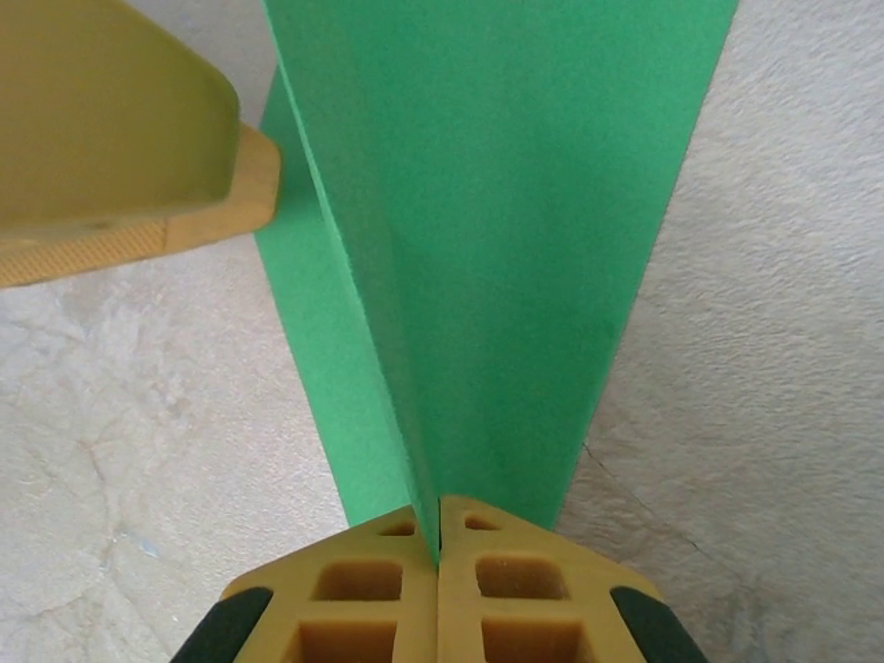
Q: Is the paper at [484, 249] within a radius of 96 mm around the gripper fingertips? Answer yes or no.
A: Yes.
